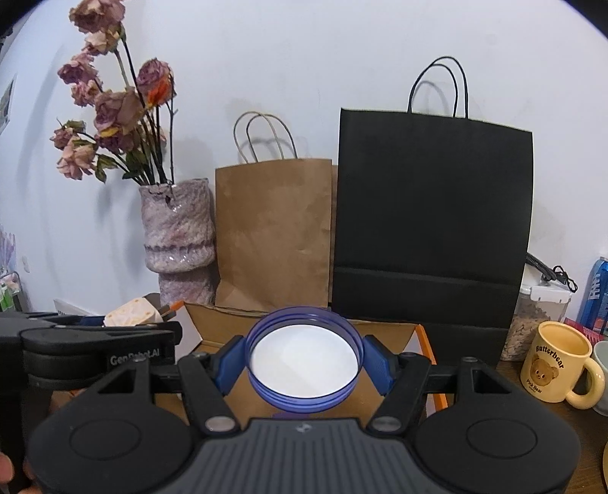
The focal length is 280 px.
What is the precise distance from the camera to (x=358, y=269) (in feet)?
1.164

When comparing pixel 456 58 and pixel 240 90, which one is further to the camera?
pixel 240 90

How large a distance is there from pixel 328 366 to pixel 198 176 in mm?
485

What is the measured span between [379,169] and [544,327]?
0.316m

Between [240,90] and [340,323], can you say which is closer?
[340,323]

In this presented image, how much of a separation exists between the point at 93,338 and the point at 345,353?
0.416 feet

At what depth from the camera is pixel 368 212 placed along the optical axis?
0.332m

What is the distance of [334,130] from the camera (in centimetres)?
41.0

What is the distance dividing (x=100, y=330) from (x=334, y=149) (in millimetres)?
411

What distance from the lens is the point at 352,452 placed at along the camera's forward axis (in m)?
0.047

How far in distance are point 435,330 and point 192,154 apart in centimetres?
52.3

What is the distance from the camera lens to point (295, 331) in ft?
0.515

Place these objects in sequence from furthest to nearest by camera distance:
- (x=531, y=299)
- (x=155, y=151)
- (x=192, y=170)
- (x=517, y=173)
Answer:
(x=192, y=170) → (x=155, y=151) → (x=531, y=299) → (x=517, y=173)

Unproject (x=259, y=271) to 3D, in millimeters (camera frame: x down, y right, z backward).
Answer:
(-5, -71, -444)

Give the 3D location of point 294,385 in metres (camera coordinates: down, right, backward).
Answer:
(0.054, -0.005, -0.130)

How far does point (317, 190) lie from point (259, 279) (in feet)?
0.546

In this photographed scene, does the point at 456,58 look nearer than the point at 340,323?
No

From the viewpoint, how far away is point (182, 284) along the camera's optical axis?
46.1 centimetres

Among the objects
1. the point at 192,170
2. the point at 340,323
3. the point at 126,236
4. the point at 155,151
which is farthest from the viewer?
the point at 126,236

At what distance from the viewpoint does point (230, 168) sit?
438 mm

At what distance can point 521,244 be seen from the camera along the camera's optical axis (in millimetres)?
277

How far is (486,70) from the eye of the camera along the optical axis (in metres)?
0.298

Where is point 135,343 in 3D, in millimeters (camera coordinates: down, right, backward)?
(33, -81, -116)
